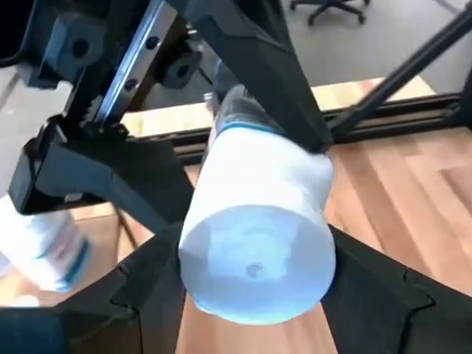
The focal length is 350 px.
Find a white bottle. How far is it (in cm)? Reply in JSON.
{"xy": [257, 246], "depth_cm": 8.4}
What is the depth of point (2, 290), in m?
0.297
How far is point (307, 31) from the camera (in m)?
2.709
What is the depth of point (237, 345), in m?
0.384
